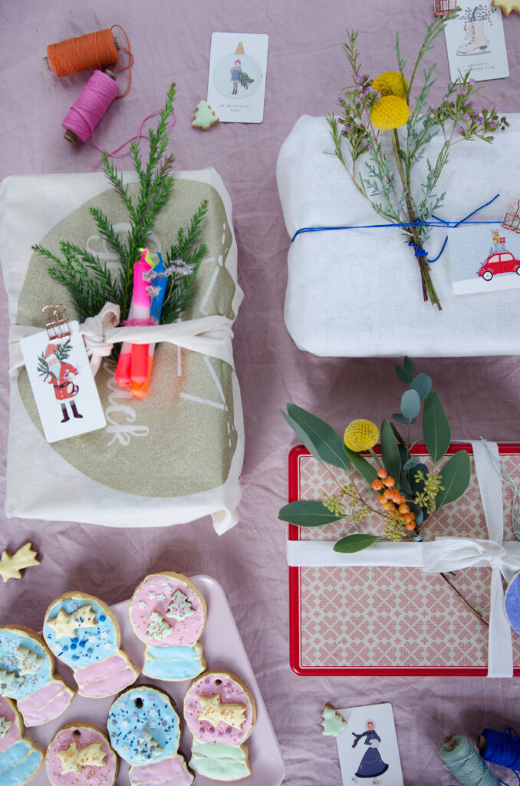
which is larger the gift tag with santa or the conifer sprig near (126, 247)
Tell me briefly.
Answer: The conifer sprig comes out bigger.
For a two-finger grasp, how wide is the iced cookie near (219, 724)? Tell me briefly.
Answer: roughly 5.4 cm
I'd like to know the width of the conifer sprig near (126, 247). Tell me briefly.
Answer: It's about 9.2 cm across.
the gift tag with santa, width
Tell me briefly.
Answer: 4.5 cm, roughly.
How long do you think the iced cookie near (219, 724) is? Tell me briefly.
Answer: I'd say 9.0 cm.
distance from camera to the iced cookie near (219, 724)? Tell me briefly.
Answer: Somewhere near 57.0 cm.
